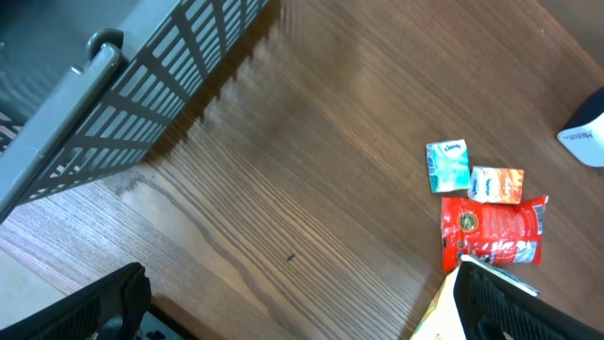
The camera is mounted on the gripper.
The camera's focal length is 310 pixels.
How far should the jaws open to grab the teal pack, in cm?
5.5
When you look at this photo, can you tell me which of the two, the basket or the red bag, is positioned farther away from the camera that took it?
red bag
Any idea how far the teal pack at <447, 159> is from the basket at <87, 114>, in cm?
42.4
